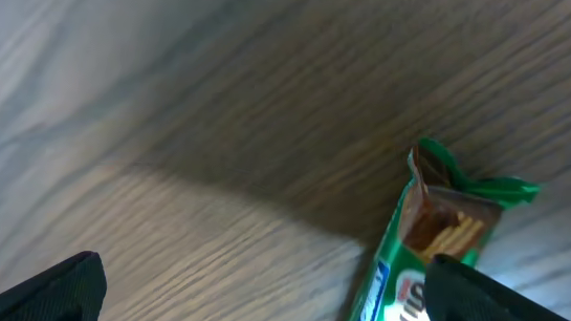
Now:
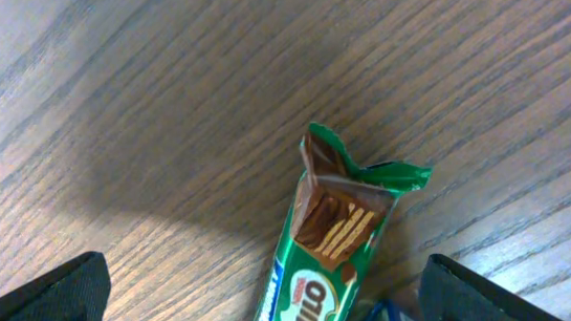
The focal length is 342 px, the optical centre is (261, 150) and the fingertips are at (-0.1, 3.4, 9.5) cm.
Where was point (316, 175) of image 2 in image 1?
[427, 185]
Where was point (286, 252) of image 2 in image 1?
[393, 253]
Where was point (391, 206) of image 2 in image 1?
[499, 217]
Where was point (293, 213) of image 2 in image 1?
[401, 218]
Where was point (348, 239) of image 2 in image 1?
[456, 245]
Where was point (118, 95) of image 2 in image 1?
[237, 102]
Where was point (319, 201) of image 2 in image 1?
[429, 209]
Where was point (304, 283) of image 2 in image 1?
[409, 283]
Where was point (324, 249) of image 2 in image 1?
[432, 252]
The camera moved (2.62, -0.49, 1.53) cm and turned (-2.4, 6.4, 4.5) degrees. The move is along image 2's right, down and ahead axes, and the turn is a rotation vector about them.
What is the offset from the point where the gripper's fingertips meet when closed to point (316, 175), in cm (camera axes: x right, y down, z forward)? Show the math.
Same point in image 1: (427, 185)
Lens distortion: small
Without the rotation = (427, 185) rotated by (2.4, -6.4, -4.5) degrees = (383, 158)
Disparity in x = 383 - 316 = 67 px
Pixels from centre = 383 - 261 = 122 px
Depth = (focal length * move right - pixels from centre * move ahead) / disparity = (342 * 2.62 - 122 * 1.53) / 67 = (896.04 - 186.66) / 67 = 709.38 / 67 = 10.6 cm
Right of the camera = (x - centre x) * depth / focal length = (316 - 261) * 10.6 / 342 = 1.7 cm
Down from the camera = (y - centre y) * depth / focal length = (175 - 150) * 10.6 / 342 = 0.8 cm
Offset = (right, down, depth) - fingertips = (1.7, 0.8, 10.6) - (-0.1, 3.4, 9.5) = (1.8, -2.6, 1.1) cm
If I closed now, would that point be between the fingertips? no
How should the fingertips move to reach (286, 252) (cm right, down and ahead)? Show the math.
Same point in image 1: (393, 253)
Lens distortion: small
Without the rotation = (393, 253) rotated by (2.4, -6.4, -4.5) degrees = (356, 225)
Disparity in x = 356 - 286 = 70 px
Pixels from centre = 356 - 261 = 95 px
Depth = (focal length * move right - pixels from centre * move ahead) / disparity = (342 * 2.62 - 95 * 1.53) / 70 = (896.04 - 145.35) / 70 = 750.69 / 70 = 10.7 cm
Right of the camera = (x - centre x) * depth / focal length = (286 - 261) * 10.7 / 342 = 0.8 cm
Down from the camera = (y - centre y) * depth / focal length = (252 - 150) * 10.7 / 342 = 3.2 cm
Offset = (right, down, depth) - fingertips = (0.8, 3.2, 10.7) - (-0.1, 3.4, 9.5) = (0.9, -0.2, 1.2) cm
If I closed now, would that point be between the fingertips? maybe
